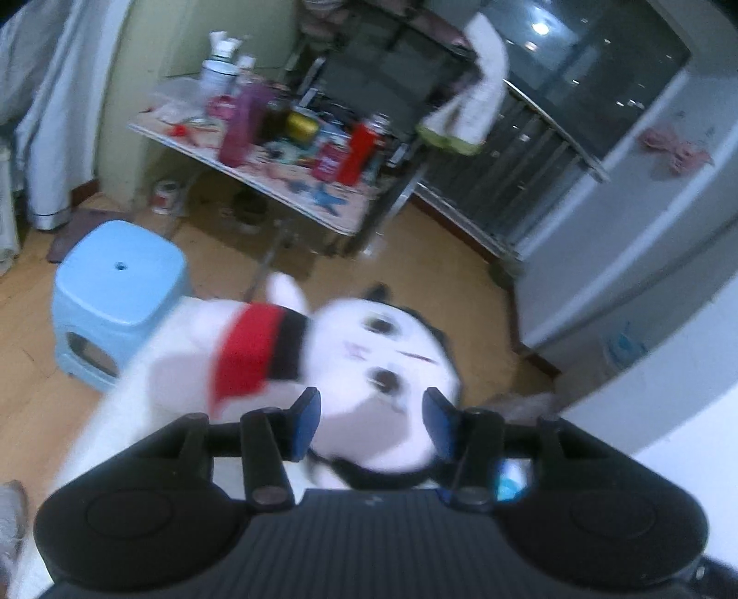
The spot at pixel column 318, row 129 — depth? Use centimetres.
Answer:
Around 78.3 cm
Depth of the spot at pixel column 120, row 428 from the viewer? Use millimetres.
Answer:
Around 189 mm
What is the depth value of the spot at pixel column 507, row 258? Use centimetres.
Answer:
Around 217.3 cm
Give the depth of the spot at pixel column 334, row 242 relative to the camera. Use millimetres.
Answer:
Around 1402 mm
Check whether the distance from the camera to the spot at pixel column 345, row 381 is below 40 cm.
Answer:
Yes
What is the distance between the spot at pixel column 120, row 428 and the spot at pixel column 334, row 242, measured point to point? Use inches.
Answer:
Around 50.2 in
